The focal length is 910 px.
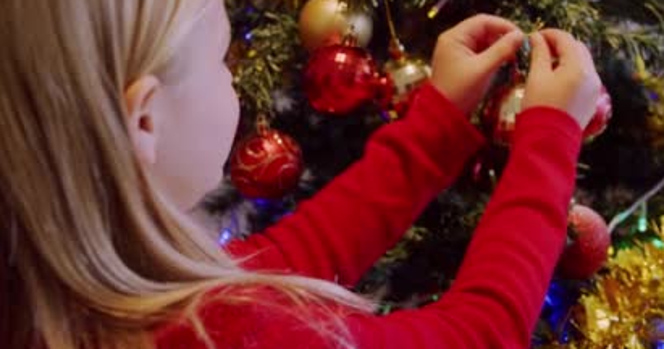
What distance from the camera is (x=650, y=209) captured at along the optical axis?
42.0 inches

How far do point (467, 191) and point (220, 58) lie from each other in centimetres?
45

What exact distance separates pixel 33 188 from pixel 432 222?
56cm

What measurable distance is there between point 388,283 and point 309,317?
0.49 meters

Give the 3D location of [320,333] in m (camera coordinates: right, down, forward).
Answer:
(-0.01, 0.09, 0.54)

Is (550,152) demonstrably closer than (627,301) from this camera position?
Yes

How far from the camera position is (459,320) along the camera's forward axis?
2.00ft

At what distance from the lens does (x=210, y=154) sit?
24.1 inches

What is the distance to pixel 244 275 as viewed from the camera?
0.57 meters

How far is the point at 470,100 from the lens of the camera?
75cm

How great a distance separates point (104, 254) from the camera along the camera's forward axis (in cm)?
55

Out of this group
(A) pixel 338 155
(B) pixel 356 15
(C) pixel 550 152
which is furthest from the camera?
(A) pixel 338 155

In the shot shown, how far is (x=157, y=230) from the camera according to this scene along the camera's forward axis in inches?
22.4

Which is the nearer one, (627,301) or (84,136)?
(84,136)

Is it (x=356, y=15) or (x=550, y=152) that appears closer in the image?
(x=550, y=152)

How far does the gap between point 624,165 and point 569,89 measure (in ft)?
1.52

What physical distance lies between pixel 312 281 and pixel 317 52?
1.07 ft

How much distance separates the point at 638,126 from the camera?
1066 mm

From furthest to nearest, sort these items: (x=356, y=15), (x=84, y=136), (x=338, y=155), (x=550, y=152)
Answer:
1. (x=338, y=155)
2. (x=356, y=15)
3. (x=550, y=152)
4. (x=84, y=136)

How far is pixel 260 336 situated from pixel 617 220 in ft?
1.89

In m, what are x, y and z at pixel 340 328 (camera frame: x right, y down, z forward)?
(0.00, 0.09, 0.55)

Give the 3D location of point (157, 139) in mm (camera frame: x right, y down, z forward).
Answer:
(-111, -22, 583)

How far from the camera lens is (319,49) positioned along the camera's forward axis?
2.86 feet
